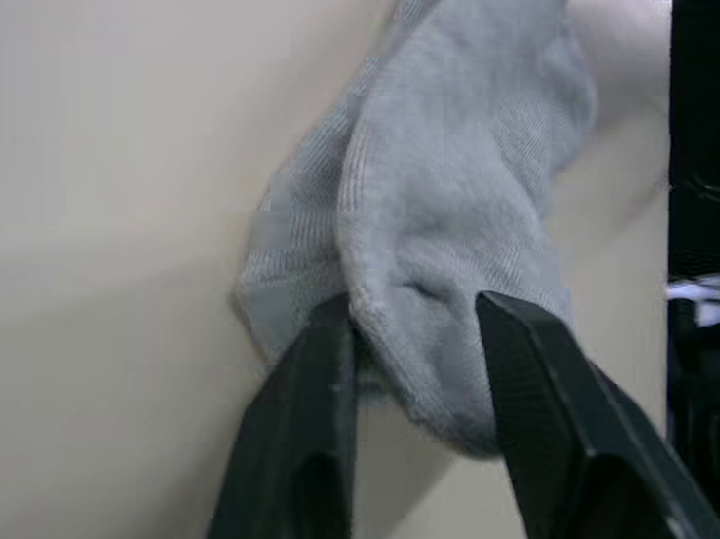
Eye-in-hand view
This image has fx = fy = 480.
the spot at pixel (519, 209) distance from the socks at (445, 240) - 1 in
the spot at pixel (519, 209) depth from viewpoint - 5 in
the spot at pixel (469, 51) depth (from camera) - 5 in
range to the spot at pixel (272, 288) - 4 in
